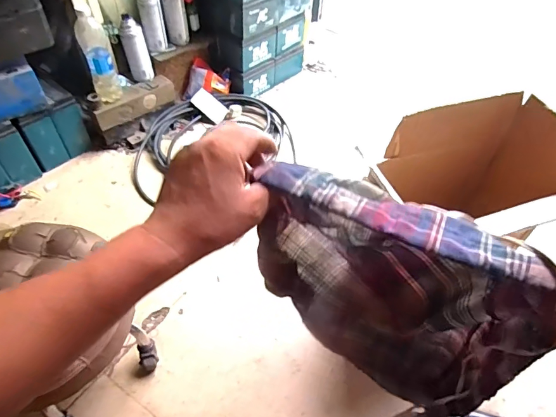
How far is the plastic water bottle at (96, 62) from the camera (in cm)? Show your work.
Edge pixels: (81, 11), (114, 102)
Actual size ≈ 24.9 cm
Size in the image = √((114 - 81)² + (102 - 11)²) = 97 px
Focal length ≈ 400 px
Distance = focal length · actual size / size in the image = 400 · 24.9 / 97 = 102.7 cm
